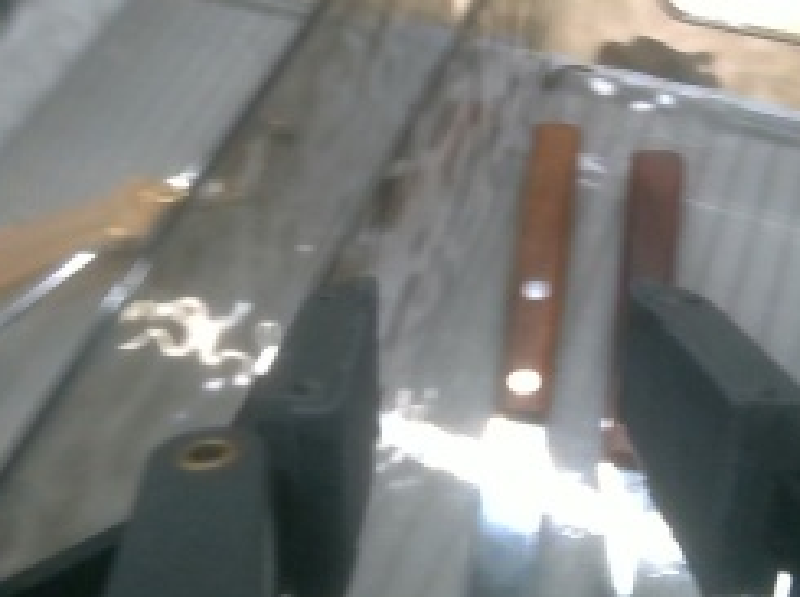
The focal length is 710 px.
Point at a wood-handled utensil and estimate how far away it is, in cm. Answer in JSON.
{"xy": [540, 269], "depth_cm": 20.1}
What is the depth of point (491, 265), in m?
0.220
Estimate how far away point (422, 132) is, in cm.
16.4
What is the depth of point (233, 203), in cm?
16.7
